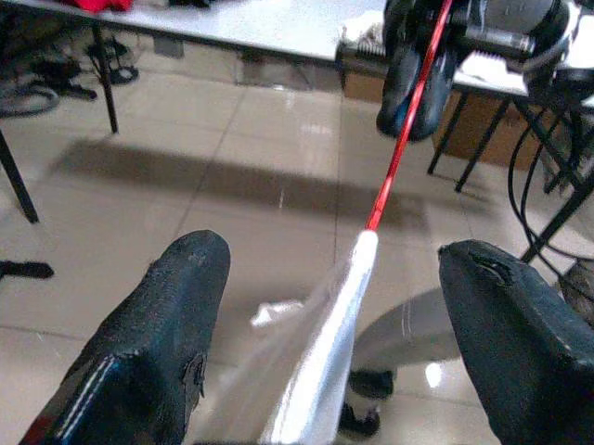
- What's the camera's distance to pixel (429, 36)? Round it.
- 9 inches
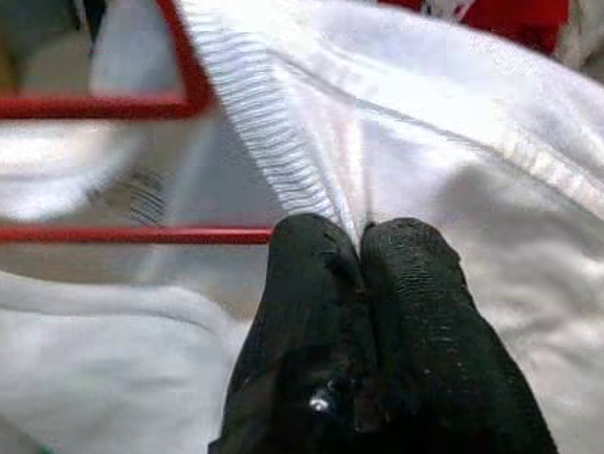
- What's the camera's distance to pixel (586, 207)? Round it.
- 5 inches
